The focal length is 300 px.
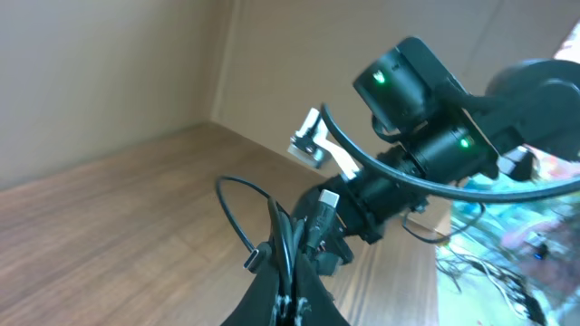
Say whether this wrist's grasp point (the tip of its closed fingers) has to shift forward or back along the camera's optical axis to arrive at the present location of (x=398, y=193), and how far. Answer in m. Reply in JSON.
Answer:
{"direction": "forward", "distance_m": 0.161}

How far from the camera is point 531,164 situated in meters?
0.270

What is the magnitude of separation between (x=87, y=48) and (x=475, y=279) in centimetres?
251.7

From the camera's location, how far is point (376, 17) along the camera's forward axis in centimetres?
71.7

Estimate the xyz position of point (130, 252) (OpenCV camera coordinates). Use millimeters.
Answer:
(-269, 148, 487)

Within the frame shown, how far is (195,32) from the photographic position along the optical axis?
30.97 inches

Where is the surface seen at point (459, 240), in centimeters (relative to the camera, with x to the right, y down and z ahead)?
(135.0, 61.4, 232.4)

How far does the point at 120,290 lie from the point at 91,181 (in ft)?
0.914

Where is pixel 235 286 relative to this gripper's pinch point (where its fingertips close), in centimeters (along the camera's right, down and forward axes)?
(-9.3, 17.4, 39.8)

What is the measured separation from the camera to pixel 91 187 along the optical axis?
0.585 metres

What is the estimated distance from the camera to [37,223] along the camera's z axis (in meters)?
0.482

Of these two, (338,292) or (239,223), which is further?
(239,223)

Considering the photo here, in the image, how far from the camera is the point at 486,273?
215.4 centimetres

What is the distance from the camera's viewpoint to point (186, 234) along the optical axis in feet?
1.825

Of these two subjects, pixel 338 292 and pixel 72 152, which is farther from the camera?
pixel 72 152

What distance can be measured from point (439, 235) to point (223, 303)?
637 mm

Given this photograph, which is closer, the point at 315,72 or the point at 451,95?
the point at 451,95

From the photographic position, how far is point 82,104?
1.957ft

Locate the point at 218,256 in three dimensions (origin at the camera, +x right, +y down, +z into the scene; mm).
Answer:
(-131, 170, 535)

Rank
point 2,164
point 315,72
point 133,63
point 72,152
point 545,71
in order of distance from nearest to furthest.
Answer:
1. point 545,71
2. point 2,164
3. point 72,152
4. point 133,63
5. point 315,72

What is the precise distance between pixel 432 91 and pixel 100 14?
61.4 cm

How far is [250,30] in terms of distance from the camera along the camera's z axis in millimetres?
868

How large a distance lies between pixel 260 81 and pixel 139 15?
37.5 cm

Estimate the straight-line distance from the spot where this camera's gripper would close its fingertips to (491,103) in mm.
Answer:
205

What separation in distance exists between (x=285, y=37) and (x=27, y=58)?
0.578m

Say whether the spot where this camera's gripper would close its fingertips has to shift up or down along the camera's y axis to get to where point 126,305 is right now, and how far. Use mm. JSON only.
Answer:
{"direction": "down", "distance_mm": 168}

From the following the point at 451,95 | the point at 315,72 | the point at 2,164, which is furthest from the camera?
the point at 315,72
